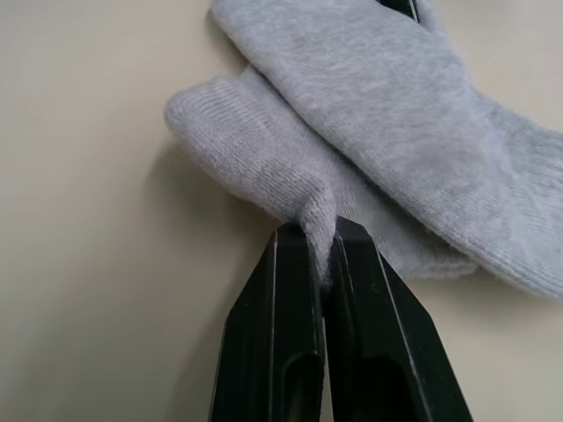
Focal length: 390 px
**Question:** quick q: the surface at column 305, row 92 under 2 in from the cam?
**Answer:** nope

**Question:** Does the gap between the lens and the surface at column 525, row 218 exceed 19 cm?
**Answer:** nope

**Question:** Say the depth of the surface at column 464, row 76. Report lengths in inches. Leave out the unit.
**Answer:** 5.1

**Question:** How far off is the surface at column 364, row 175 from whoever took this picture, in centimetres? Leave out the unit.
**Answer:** 11.0

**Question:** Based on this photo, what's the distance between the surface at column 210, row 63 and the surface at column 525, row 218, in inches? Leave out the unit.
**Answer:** 4.5

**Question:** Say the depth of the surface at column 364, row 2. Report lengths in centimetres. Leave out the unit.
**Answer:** 14.6

